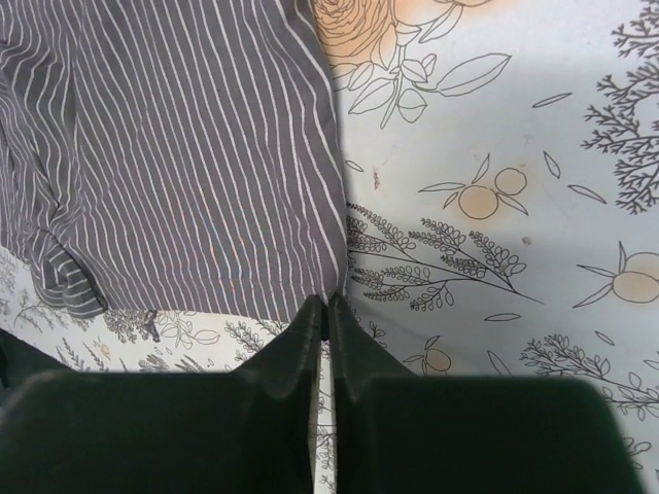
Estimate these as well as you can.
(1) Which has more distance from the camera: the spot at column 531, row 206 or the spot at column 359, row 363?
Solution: spot at column 531, row 206
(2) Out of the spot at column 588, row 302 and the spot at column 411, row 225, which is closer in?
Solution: spot at column 588, row 302
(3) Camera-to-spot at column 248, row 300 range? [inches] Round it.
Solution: 7
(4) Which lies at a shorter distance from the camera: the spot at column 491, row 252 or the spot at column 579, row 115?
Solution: spot at column 579, row 115
